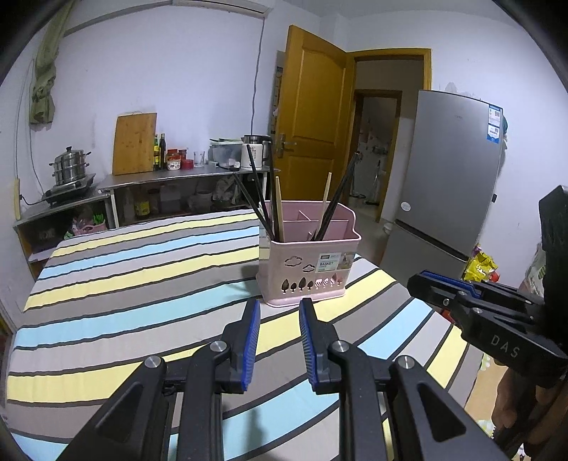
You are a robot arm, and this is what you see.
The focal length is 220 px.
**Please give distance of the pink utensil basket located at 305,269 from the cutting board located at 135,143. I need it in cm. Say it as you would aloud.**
One hundred fifty-one centimetres

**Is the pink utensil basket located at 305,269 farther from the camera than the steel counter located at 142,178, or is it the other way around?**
The steel counter

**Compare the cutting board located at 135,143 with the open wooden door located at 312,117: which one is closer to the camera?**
The cutting board

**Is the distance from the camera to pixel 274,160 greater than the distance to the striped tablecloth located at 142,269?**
Yes

